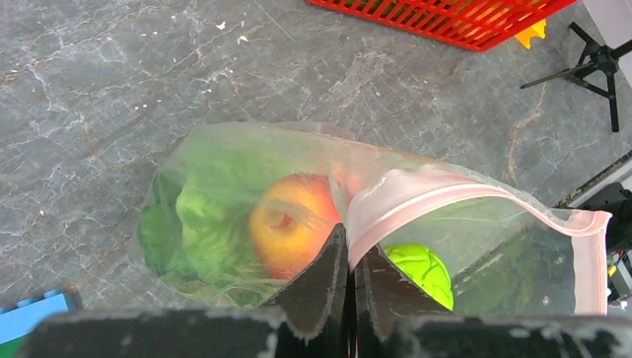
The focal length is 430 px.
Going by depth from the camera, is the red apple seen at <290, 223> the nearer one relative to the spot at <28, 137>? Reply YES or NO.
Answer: YES
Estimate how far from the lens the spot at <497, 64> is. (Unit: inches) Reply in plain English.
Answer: The spot at <497, 64> lies at roughly 22.3 in from the camera.
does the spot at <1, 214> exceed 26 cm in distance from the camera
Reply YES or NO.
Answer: YES
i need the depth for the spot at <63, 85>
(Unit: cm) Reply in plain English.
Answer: The distance from the camera to the spot at <63, 85> is 39.0 cm.
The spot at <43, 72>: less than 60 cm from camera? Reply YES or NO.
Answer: YES
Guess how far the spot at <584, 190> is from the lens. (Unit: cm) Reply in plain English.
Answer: The spot at <584, 190> lies at roughly 56.0 cm from the camera.
